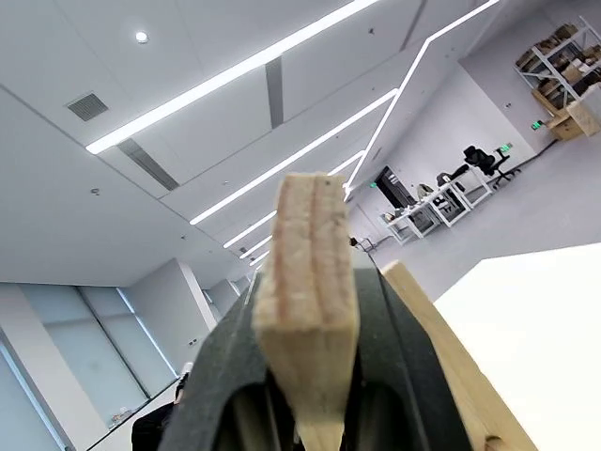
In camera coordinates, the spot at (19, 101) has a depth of 1527mm.
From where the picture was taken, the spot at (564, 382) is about 320mm away.
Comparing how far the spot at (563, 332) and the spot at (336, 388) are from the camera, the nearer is the spot at (336, 388).
